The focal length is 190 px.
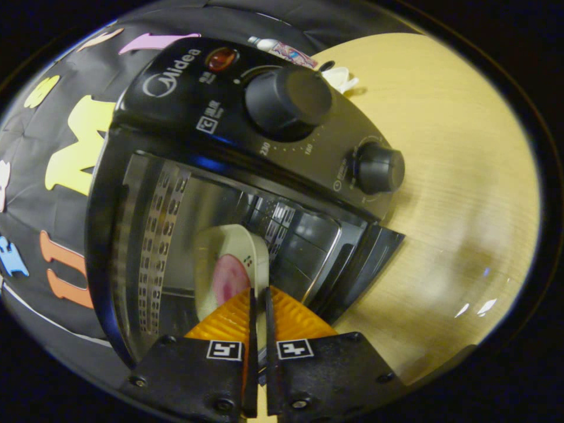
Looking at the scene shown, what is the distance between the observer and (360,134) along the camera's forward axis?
0.101m

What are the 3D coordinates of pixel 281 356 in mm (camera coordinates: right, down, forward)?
(3, 64, 53)

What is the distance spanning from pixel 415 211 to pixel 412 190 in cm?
2.2

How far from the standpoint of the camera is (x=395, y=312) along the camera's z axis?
11.6 cm

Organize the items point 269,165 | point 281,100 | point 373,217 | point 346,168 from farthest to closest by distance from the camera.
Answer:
point 373,217 > point 346,168 > point 269,165 > point 281,100

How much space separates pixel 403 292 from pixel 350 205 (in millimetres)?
102

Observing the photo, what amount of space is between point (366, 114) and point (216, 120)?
8.90 inches

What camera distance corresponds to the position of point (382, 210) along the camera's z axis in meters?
0.134

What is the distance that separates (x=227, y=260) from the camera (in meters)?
0.175

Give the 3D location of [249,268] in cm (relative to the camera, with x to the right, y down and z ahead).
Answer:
(-2.6, 5.5, 15.2)

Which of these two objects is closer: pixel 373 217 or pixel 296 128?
pixel 296 128

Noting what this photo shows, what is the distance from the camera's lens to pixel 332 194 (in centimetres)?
10.3

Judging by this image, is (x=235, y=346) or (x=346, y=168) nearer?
(x=235, y=346)

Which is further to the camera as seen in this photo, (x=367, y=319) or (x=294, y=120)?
(x=367, y=319)

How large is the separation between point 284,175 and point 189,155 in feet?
0.142

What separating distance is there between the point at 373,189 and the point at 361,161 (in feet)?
0.069

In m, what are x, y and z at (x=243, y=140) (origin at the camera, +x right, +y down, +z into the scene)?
(-0.014, -0.032, 0.068)

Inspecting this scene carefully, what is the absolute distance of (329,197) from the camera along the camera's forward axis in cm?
10.6

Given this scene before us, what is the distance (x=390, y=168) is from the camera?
0.094 m

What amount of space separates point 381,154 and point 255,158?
75 millimetres

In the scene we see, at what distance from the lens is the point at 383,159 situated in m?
0.095

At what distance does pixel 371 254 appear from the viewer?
130 mm

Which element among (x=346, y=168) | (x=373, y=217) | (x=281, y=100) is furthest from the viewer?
(x=373, y=217)
